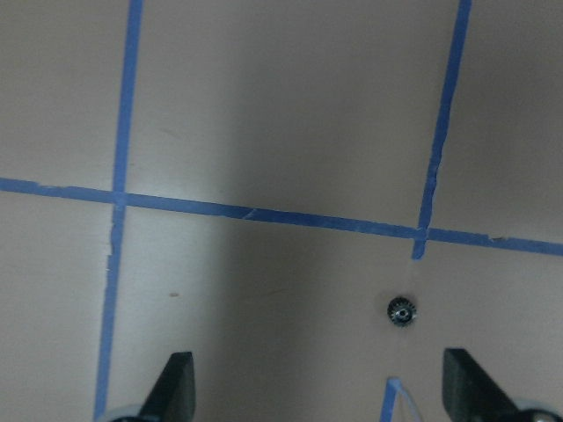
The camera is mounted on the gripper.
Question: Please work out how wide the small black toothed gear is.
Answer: 2.4 centimetres

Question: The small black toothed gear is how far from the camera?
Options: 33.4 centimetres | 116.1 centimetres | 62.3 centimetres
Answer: 33.4 centimetres

